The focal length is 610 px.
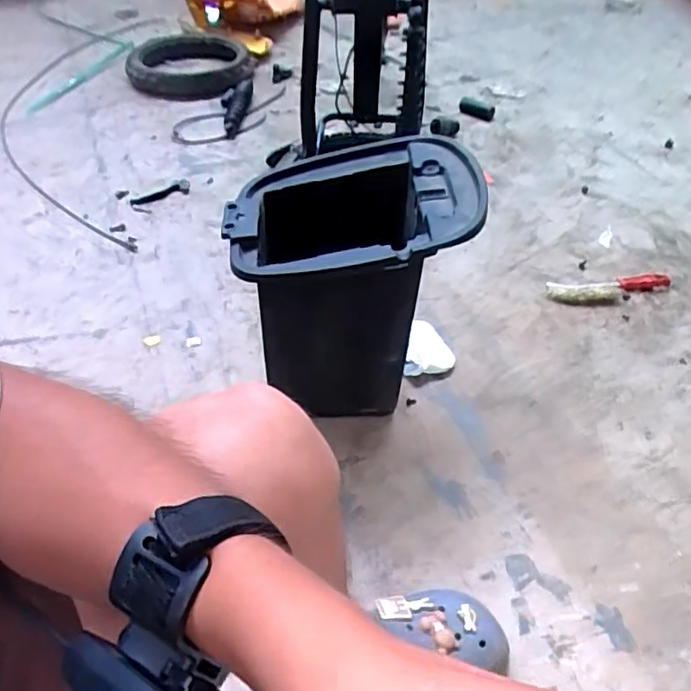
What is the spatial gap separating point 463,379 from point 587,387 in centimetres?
19.4

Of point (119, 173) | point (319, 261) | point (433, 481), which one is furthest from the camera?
point (119, 173)

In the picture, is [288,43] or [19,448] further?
[288,43]

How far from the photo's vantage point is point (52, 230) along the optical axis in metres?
1.135

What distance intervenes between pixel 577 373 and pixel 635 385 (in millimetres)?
87

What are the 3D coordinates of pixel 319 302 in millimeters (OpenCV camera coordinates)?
(-29, -48, 686)

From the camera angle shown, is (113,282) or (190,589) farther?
(113,282)

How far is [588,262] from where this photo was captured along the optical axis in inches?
45.32

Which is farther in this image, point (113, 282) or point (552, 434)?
point (113, 282)

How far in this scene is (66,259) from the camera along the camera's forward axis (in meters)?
1.075

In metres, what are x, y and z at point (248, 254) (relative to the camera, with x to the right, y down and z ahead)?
(-0.111, -0.105, 0.696)

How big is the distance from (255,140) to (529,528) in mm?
929

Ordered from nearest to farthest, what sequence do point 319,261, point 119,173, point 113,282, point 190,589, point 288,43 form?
point 190,589 → point 319,261 → point 113,282 → point 119,173 → point 288,43

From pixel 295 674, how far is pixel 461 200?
0.568m

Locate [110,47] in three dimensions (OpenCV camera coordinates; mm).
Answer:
(-591, -750, 1530)

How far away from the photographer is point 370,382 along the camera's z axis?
2.678ft

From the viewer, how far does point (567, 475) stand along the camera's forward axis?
83.6cm

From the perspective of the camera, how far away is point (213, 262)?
109.4cm

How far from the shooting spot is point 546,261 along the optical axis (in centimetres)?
114.1

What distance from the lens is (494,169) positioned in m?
1.308

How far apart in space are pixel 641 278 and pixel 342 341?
26.06 inches

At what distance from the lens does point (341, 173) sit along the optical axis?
774 mm

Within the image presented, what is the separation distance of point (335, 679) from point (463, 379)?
0.784 meters
